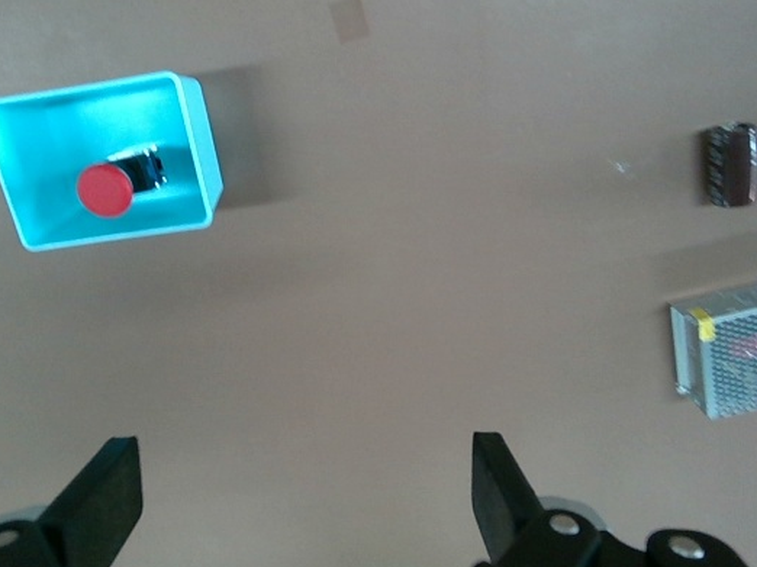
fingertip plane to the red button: 22.6 cm
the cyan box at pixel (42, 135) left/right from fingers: 22.6 cm to the left
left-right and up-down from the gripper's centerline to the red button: 15.5 cm to the left; 7.6 cm up
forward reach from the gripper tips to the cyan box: 28.2 cm
